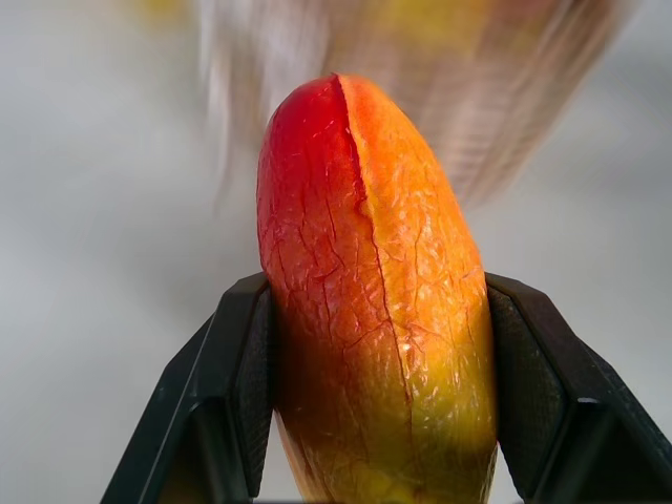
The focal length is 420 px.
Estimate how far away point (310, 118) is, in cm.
8.1
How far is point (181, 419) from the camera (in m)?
0.057
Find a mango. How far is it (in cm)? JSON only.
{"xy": [385, 401], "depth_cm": 6.5}
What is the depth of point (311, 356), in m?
0.072
